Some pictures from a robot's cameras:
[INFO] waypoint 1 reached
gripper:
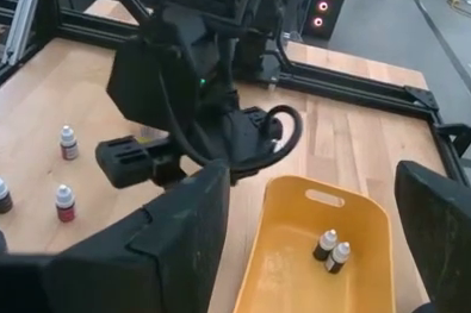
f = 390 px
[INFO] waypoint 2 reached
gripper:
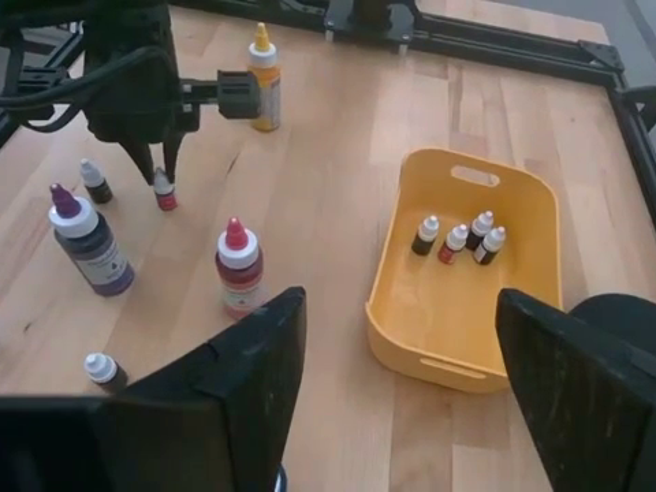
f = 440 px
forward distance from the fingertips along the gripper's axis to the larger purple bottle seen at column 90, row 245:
0.20 m.
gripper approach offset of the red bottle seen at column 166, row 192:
0.31 m.
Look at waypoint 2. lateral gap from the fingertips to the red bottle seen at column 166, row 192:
Left: 0.19 m.
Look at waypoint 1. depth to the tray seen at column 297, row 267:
0.45 m.
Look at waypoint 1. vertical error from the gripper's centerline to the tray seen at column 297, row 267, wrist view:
Down: 0.26 m.
